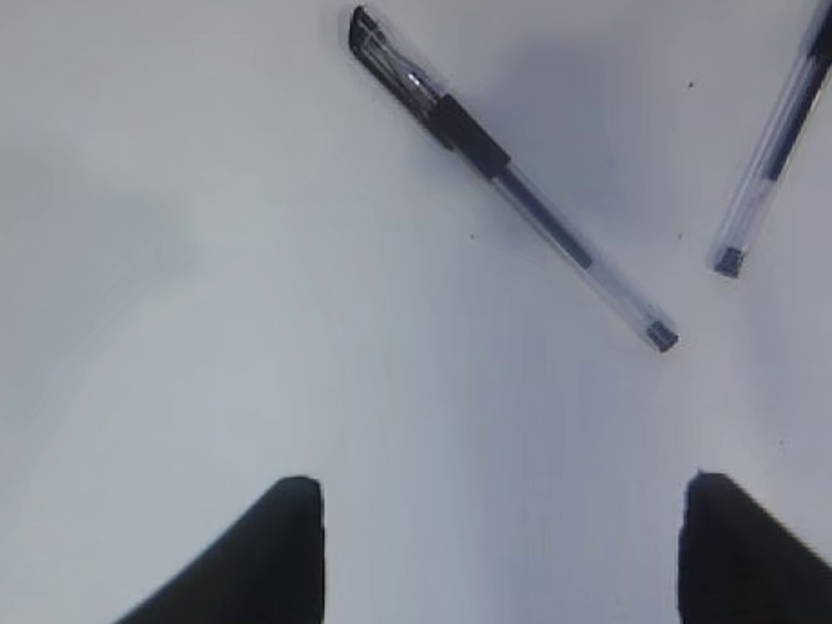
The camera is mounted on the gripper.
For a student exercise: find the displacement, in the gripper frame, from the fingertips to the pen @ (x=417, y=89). left by 0.027 m, up by 0.033 m and forward by 0.196 m
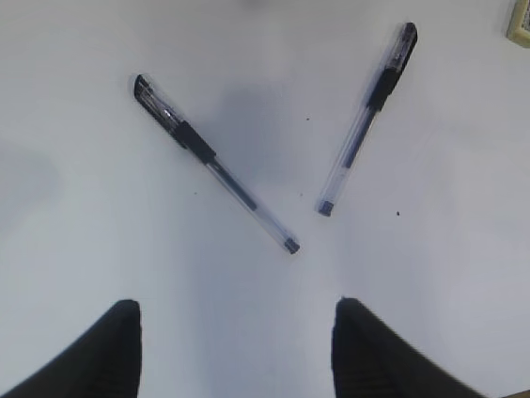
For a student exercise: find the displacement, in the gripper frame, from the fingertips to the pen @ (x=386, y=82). right by 0.105 m, up by 0.040 m and forward by 0.232 m
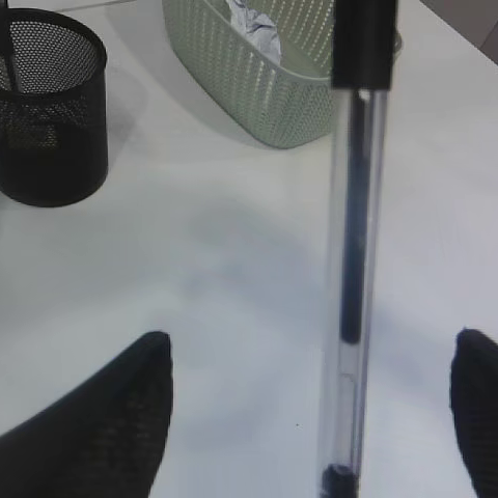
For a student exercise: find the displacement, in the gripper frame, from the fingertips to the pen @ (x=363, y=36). right by 0.007 m, up by 0.073 m and back by 0.014 m
